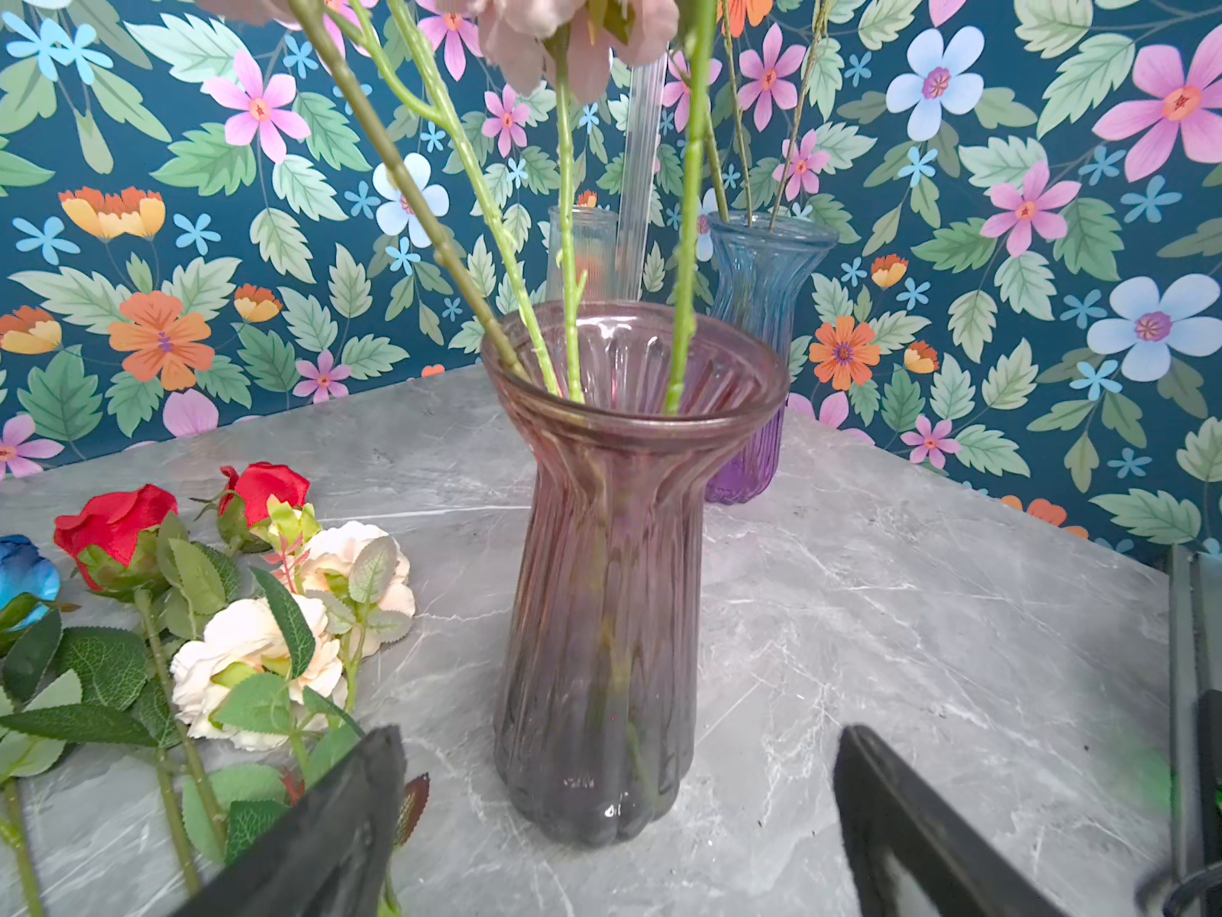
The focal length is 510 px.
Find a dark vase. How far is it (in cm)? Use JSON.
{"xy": [595, 717], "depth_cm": 20.4}
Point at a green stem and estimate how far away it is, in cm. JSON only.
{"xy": [142, 594], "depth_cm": 29.2}
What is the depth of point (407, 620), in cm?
30.7
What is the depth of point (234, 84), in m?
0.438
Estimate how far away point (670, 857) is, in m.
0.242
